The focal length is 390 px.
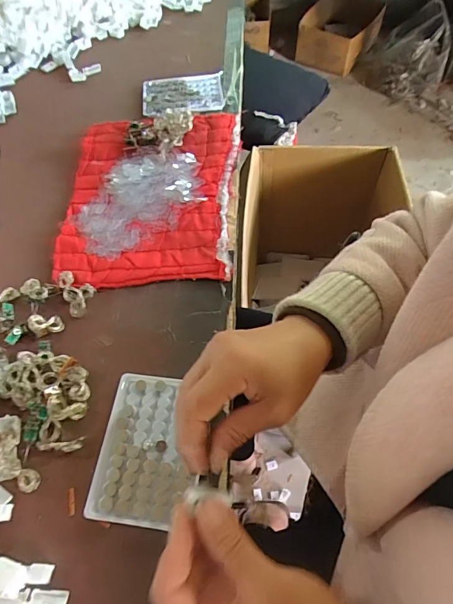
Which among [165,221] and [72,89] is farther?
[72,89]

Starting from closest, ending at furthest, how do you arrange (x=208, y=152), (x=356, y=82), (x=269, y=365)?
1. (x=269, y=365)
2. (x=208, y=152)
3. (x=356, y=82)

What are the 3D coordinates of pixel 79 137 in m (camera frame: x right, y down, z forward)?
(-0.222, -0.248, 0.591)

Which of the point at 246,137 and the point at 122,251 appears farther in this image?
the point at 246,137

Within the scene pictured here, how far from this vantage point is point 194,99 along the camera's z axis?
24.99 inches

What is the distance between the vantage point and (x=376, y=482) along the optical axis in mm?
238

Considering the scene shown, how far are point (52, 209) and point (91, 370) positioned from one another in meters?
0.25

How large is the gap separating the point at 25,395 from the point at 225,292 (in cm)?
23.3

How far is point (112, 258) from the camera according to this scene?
476mm

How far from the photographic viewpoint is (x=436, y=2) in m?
1.66

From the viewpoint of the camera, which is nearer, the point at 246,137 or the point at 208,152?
the point at 208,152

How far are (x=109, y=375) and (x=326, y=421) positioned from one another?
23.8cm

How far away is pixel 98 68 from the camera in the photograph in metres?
0.70

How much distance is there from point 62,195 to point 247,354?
418 mm

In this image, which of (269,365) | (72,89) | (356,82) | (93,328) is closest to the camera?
(269,365)

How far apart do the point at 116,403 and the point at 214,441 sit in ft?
0.55

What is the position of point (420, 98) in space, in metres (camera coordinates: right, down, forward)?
(0.881, -0.921, 1.776)

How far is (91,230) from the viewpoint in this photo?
50.1 centimetres

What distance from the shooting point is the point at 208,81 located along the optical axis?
0.66 metres

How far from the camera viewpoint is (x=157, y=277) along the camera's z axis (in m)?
0.46

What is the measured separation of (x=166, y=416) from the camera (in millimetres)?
380

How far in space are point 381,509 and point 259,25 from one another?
245.1cm

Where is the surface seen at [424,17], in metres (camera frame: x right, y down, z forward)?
(0.864, -1.241, 1.709)
